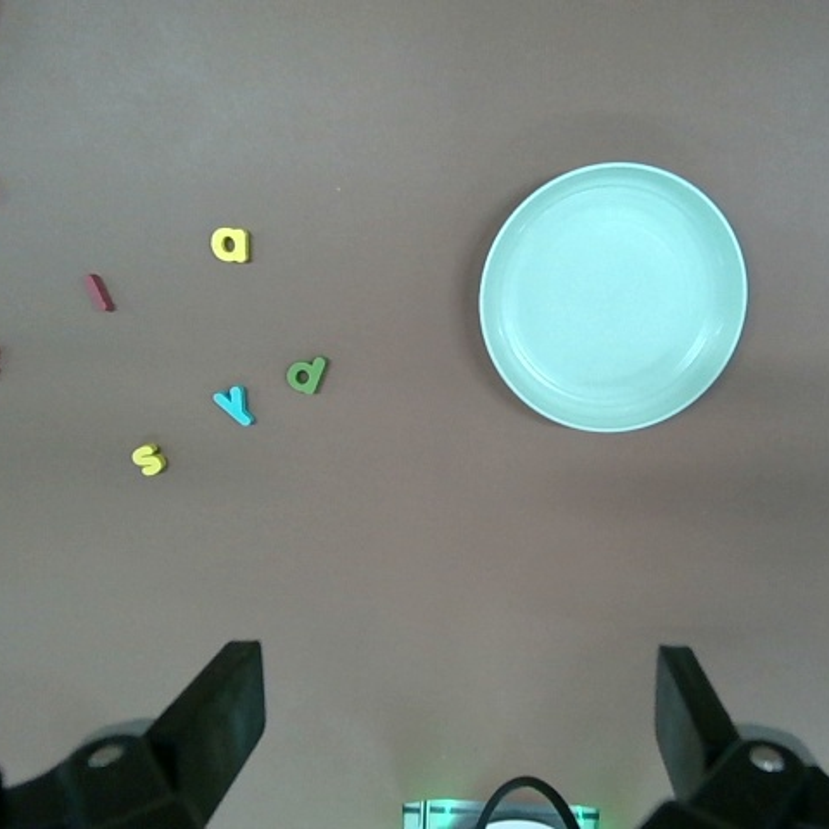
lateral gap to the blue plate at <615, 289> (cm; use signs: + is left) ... -9
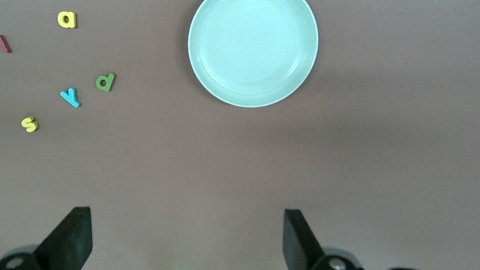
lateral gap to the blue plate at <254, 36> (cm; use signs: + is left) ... -8
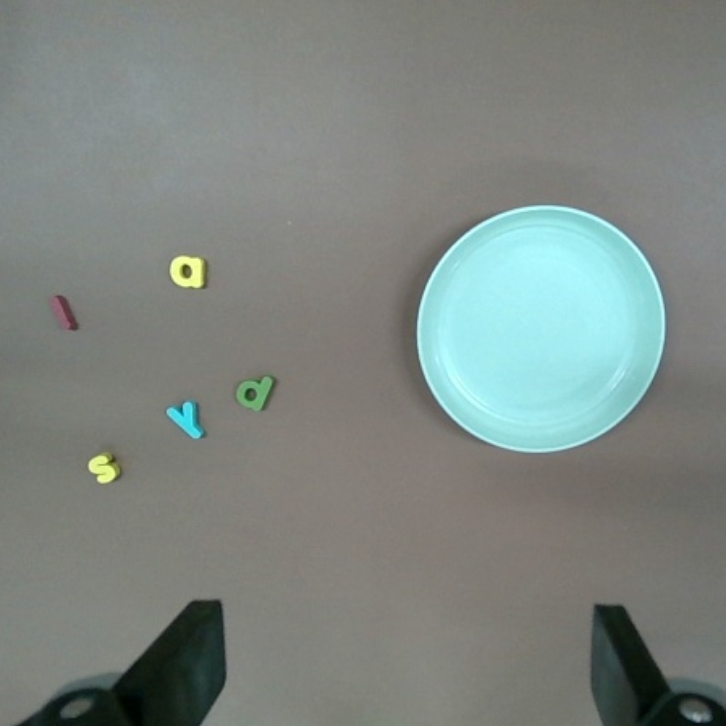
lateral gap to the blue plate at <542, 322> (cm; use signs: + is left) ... -9
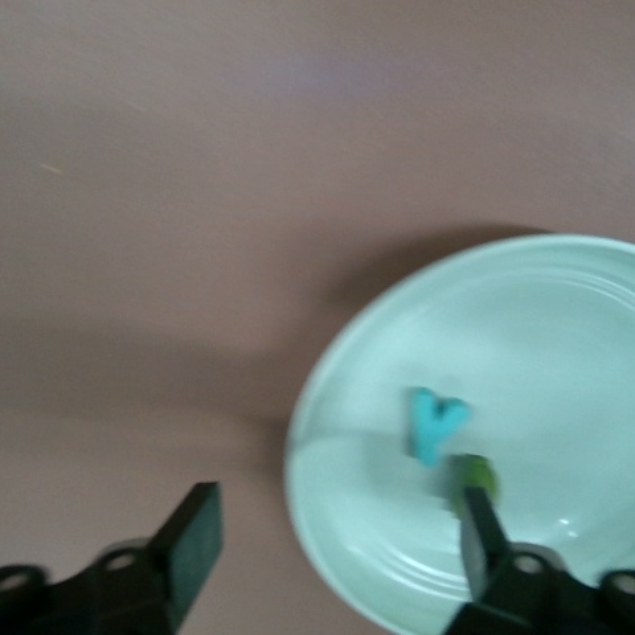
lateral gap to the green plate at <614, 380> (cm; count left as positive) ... -11
